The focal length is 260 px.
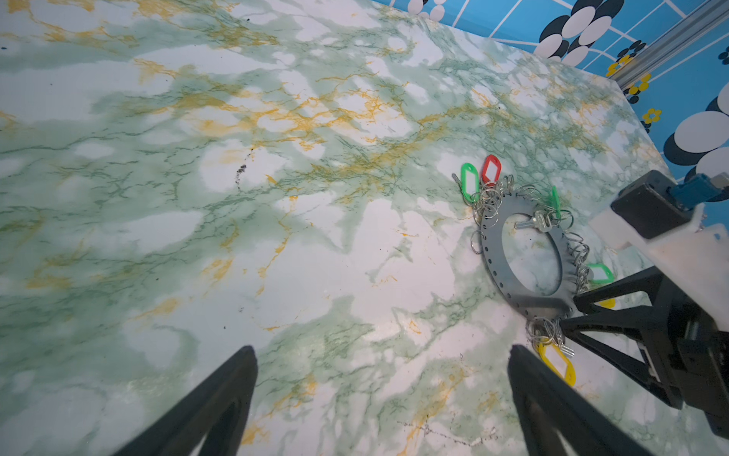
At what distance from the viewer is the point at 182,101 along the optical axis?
205 mm

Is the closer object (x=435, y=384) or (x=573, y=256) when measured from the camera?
(x=435, y=384)

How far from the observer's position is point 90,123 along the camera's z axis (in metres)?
0.181

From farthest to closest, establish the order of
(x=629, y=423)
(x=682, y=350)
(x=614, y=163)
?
1. (x=614, y=163)
2. (x=629, y=423)
3. (x=682, y=350)

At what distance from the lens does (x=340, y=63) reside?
0.273 metres

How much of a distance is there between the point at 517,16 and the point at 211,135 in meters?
0.520

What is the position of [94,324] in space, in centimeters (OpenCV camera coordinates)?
(-14.5, 4.8, 15.2)

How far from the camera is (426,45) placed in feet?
1.104

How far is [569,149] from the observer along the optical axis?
37.2 centimetres

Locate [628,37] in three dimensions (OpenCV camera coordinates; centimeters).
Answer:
(55.7, -37.6, 48.0)

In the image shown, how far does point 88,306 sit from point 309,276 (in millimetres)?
118

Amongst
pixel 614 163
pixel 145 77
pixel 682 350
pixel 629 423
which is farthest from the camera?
pixel 614 163

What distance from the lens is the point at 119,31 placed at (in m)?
0.206

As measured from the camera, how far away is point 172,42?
0.218m

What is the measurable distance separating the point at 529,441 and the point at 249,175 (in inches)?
8.33

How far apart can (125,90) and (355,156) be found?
0.177 metres

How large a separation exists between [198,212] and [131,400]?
0.331ft

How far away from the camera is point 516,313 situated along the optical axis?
24.2 centimetres

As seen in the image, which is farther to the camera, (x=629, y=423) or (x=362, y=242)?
(x=629, y=423)

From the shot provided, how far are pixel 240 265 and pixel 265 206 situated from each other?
0.044 metres

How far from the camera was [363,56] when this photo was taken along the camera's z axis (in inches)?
11.33

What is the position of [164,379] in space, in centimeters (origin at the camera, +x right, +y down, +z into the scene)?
(-10.9, 7.7, 15.4)
